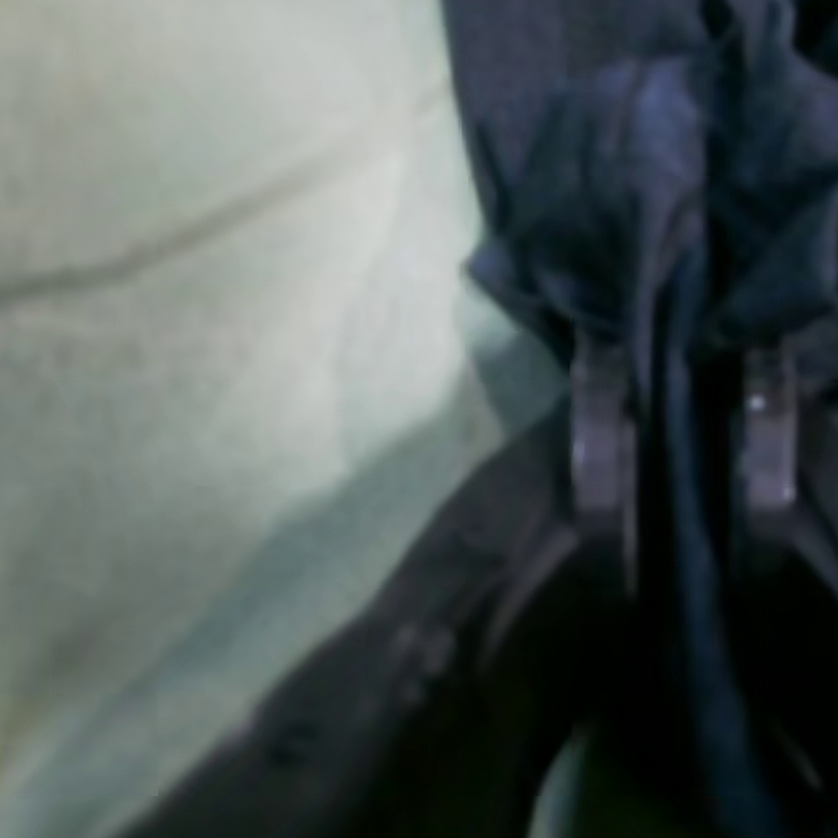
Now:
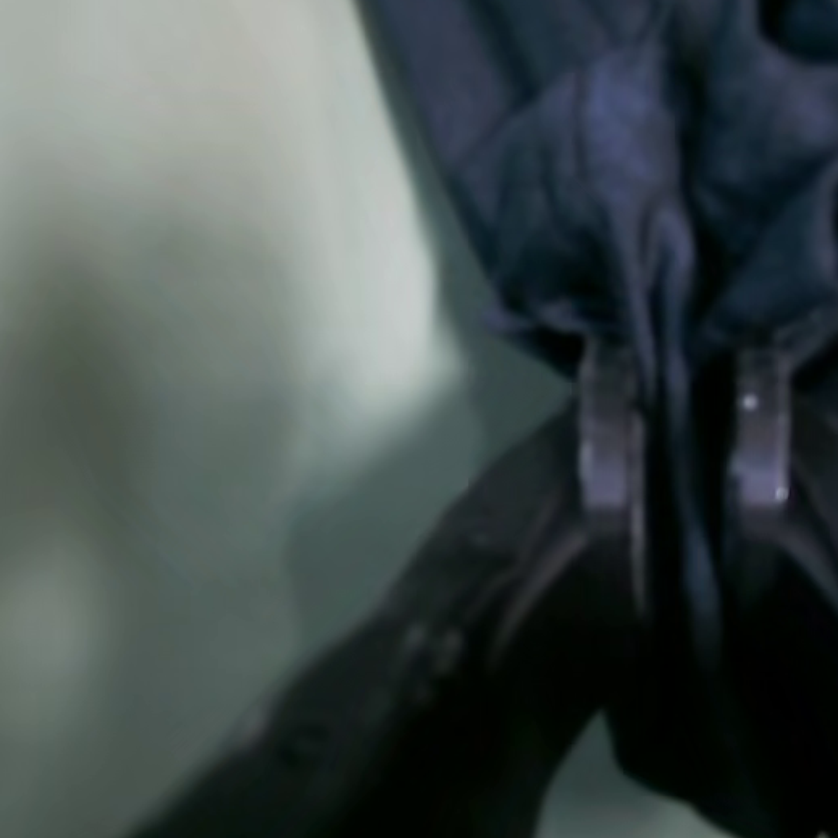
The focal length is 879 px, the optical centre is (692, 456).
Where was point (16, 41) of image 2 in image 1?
out of view
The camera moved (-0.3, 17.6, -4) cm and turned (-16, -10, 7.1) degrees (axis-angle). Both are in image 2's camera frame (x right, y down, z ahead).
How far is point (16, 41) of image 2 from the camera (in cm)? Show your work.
In image 1: out of view, so can't triangulate
Estimated depth ≈ 13.2 cm
